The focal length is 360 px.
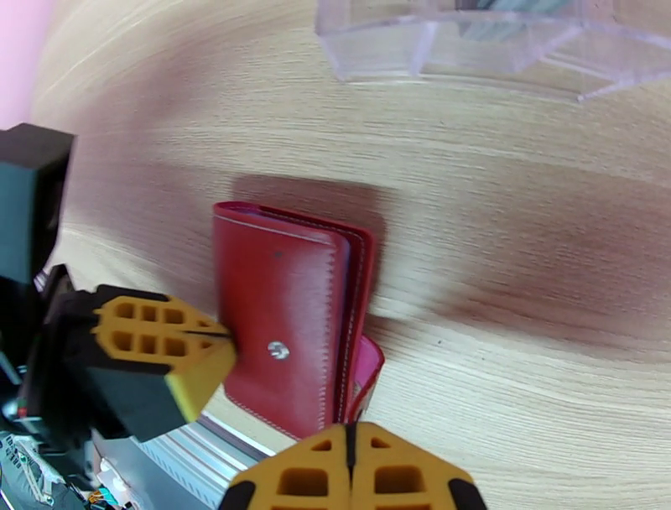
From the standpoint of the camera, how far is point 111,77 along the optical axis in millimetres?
195

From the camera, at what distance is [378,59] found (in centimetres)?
11.5

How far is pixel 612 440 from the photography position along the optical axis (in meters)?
0.104

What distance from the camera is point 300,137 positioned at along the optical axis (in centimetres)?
13.8

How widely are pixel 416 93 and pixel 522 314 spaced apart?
0.088 m

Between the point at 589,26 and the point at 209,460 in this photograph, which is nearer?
the point at 589,26

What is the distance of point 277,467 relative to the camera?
66 mm

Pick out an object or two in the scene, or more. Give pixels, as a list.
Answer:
- clear plastic tray (377, 54)

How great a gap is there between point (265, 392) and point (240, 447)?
10.8 centimetres

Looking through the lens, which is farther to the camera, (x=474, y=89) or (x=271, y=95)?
(x=271, y=95)

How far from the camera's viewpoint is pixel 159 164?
0.183 meters

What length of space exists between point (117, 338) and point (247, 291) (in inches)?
2.42

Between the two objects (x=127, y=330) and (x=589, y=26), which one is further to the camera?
(x=127, y=330)

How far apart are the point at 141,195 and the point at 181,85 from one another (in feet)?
0.255

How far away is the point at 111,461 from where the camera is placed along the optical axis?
0.472 metres

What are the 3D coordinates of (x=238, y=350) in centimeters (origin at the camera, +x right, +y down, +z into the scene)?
(-5.0, 4.0, 15.3)

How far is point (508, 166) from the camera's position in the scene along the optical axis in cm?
10.6

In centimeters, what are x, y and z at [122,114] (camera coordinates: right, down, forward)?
(-16.3, -10.6, 19.5)
